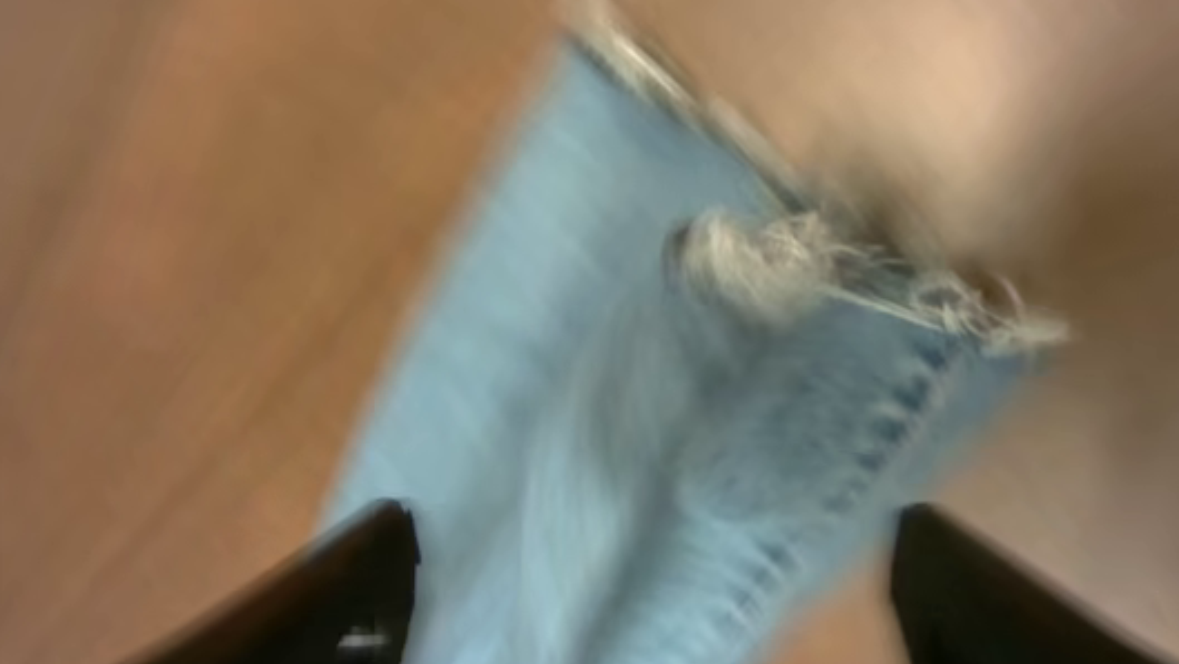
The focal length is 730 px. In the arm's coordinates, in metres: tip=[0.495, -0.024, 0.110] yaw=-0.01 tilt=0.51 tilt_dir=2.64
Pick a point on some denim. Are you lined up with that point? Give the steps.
Denim: at (656, 444)
Going straight down, the gripper lands at: (843, 329)
Offset right in the image ≈ -0.057 m
Offset up in the image ≈ -0.047 m
Image right, in the arm's axes = (cos(yaw), sin(yaw)) = (cos(-0.01), sin(-0.01)) = (1.000, -0.010)
Image up, in the arm's axes = (-sin(yaw), cos(yaw)) = (0.010, 1.000)
Move = offset right × image right + offset up × image up = -0.057 × (1.000, -0.010) + (-0.047) × (0.010, 1.000) = (-0.057, -0.046) m
Goal = tip + move = (0.495, -0.024) + (-0.057, -0.046) = (0.438, -0.070) m
Length of the move = √((-0.057)² + (-0.046)²) = 0.073 m
Lined up (within 0.02 m)? 0.073 ≥ 0.02, so no
